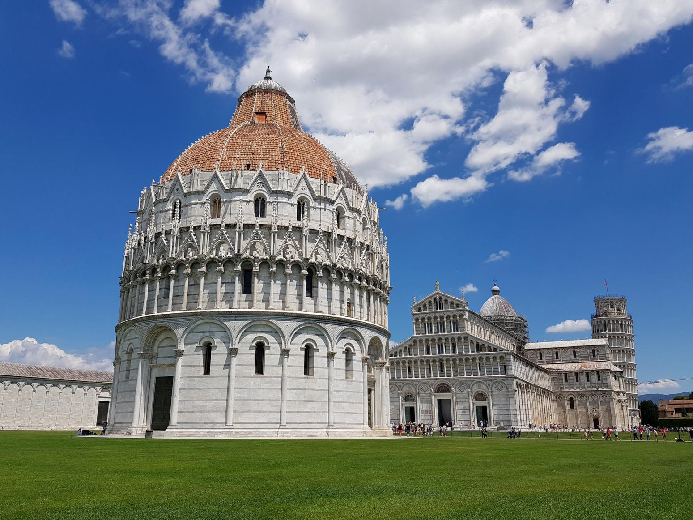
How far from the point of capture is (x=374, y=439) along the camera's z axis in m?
41.3

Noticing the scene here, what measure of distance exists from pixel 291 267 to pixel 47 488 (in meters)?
31.0

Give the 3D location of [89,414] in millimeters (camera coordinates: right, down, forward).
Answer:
(-33685, 20238, 75998)

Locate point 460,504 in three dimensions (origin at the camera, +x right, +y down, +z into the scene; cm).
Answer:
(235, 502, 1188)

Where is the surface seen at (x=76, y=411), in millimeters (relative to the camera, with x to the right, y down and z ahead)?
(-34655, 19452, 74568)

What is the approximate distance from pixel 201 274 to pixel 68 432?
85.0 ft

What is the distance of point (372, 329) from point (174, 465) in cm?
3031

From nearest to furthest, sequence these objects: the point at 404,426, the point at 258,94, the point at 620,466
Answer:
the point at 620,466 → the point at 258,94 → the point at 404,426

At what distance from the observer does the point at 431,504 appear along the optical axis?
1183cm

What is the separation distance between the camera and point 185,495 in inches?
498

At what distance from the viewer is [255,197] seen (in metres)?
46.1

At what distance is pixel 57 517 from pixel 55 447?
19.9 meters

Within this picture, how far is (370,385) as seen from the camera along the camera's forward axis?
4805cm

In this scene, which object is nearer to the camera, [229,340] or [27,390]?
[229,340]

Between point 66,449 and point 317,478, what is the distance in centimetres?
1644

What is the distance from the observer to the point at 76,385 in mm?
75258

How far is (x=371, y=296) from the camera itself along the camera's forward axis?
49.4 metres

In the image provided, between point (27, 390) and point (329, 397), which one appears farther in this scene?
point (27, 390)

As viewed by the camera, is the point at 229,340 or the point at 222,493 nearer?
the point at 222,493

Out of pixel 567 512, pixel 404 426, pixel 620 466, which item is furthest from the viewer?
pixel 404 426

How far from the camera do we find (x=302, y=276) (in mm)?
44026

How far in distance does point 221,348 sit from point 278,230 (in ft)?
33.2

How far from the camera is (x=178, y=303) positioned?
1714 inches
